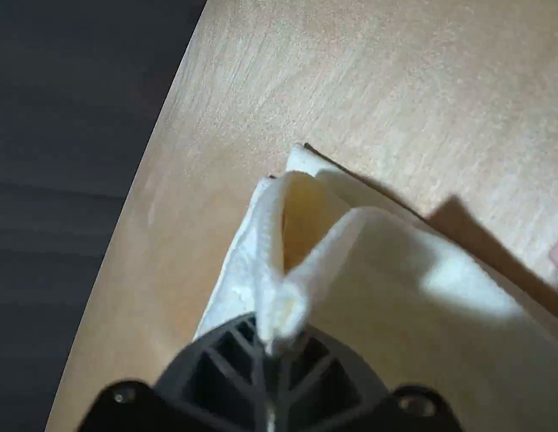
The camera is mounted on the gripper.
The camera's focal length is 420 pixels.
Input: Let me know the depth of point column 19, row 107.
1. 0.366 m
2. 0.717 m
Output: 2. 0.717 m
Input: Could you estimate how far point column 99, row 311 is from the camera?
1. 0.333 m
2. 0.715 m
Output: 1. 0.333 m
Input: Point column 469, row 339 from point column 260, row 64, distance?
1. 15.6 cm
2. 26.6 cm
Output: 1. 15.6 cm
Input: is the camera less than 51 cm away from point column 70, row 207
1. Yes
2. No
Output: 2. No
